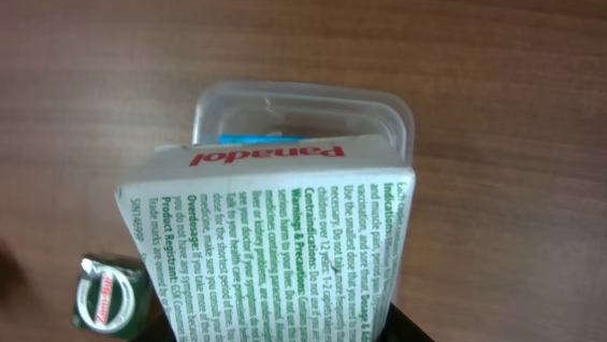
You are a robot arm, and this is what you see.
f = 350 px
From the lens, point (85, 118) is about thirty-three centimetres away.
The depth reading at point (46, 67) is thirty-four centimetres.
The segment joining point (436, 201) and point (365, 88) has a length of eleven centimetres.
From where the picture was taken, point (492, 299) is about twenty-nine centimetres away.
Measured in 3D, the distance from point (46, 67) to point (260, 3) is twenty-three centimetres.
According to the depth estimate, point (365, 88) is thirty centimetres from the camera.
